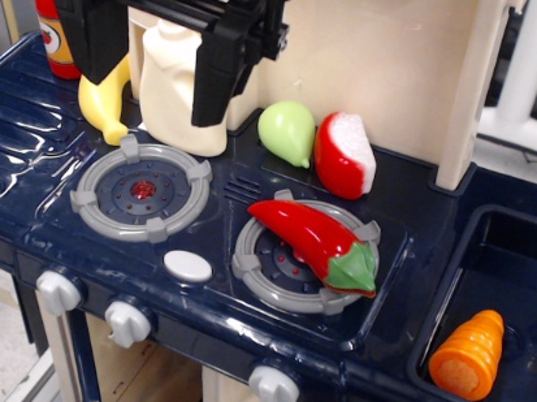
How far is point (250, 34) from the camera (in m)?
0.280
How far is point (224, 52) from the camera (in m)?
0.279
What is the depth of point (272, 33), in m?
0.279
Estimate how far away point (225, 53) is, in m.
0.279
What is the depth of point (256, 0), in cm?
26.5
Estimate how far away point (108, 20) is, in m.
0.320
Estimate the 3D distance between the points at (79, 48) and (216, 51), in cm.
6.6
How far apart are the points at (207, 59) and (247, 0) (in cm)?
2.5
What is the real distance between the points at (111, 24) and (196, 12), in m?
0.056
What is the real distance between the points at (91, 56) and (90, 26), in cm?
1.5
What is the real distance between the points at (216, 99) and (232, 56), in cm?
2.5
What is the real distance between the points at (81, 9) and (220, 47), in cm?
5.9
